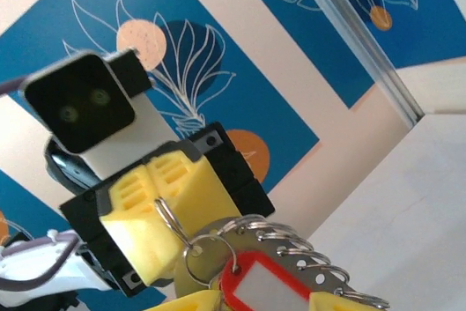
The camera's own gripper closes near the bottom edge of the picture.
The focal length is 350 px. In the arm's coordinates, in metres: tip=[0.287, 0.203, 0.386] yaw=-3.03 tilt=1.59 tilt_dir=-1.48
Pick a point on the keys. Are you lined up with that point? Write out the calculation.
Keys: pixel (277, 304)
Going straight down, the gripper lands: below the picture
Gap right in the picture ≈ -0.005 m
Gap up in the picture ≈ 0.013 m
Picture right, in the arm's axes = (cos(yaw), sin(yaw)) = (cos(-3.03), sin(-3.03)) = (-0.994, -0.111)
Picture up, in the arm's axes = (-sin(yaw), cos(yaw)) = (0.111, -0.994)
Move = gap right × picture right + gap up × picture up = -0.005 × (-0.994, -0.111) + 0.013 × (0.111, -0.994) = (0.006, -0.012) m
Target = tip + move = (0.287, 0.203) + (0.006, -0.012) = (0.293, 0.191) m
Distance to move = √(0.006² + (-0.012)²) = 0.013 m
Lined up (within 0.02 m)? 0.013 < 0.02, so yes
